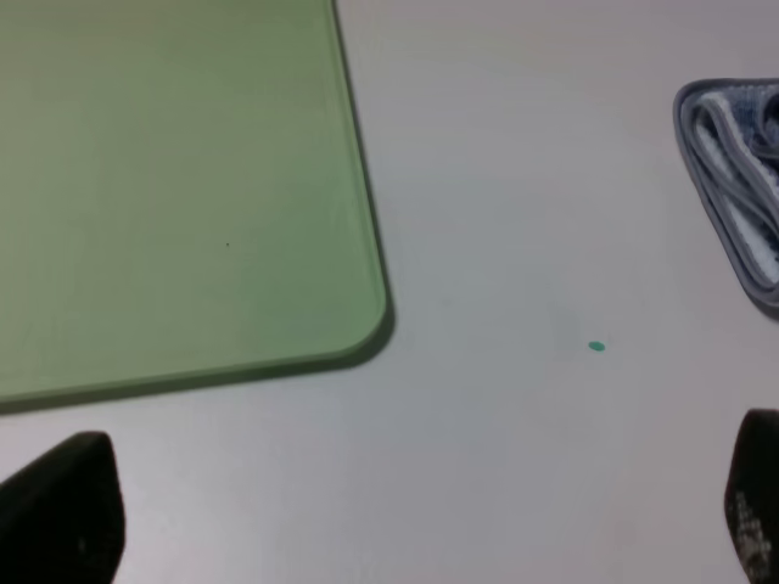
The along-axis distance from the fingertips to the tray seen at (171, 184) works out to 0.338 m.
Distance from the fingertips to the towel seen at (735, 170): 0.380 m.
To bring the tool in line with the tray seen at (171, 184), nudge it left.
